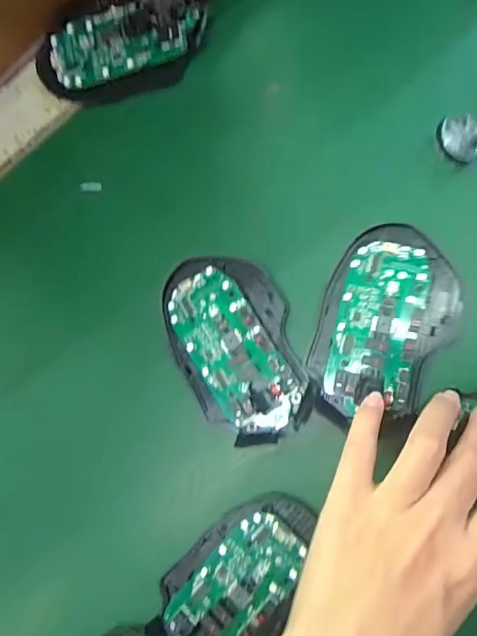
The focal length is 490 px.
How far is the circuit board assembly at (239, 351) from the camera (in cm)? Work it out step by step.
Edges: (205, 256), (260, 445)
True size: about 11.5 cm
Size in pixels = sqrt((260 - 205)^2 + (445 - 256)^2) = 197 px
Depth = focal length * true size / size in pixels = 490 * 11.5 / 197 = 28.6 cm
